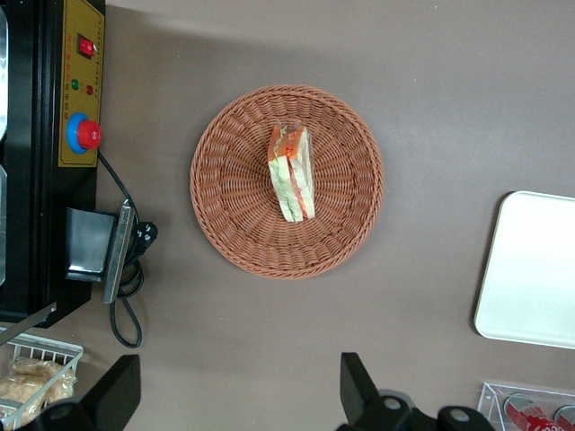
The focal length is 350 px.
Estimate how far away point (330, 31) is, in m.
0.541
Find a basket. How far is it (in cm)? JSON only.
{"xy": [225, 180], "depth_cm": 55.9}
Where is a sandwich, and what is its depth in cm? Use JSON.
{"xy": [291, 173], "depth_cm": 45.7}
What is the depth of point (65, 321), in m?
0.606
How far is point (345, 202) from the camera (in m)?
0.564
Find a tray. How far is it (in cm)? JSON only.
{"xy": [531, 268], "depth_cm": 59.6}
